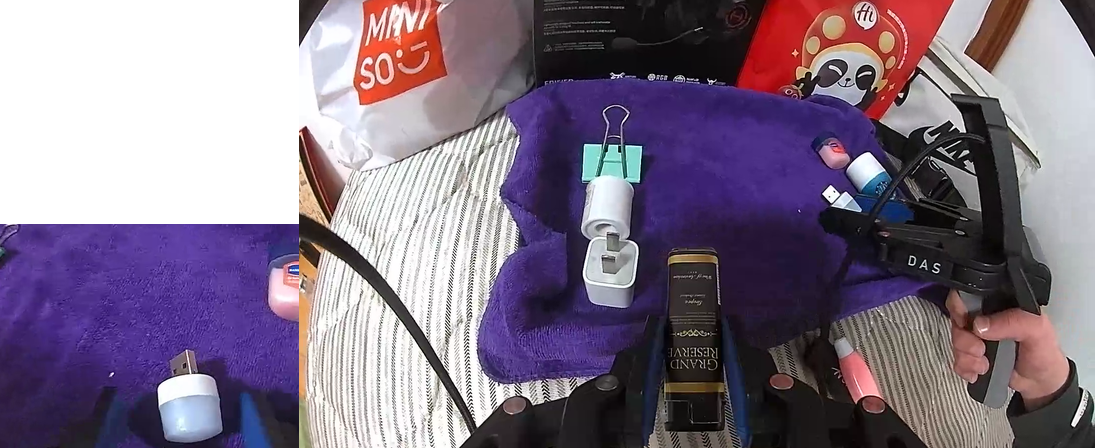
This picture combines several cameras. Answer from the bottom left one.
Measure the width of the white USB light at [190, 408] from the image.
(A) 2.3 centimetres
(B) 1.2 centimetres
(A) 2.3 centimetres
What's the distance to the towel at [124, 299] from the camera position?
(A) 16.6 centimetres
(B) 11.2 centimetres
(A) 16.6 centimetres
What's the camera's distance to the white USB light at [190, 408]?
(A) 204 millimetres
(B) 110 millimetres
(B) 110 millimetres
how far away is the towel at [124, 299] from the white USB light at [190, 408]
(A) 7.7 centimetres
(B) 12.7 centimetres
(A) 7.7 centimetres
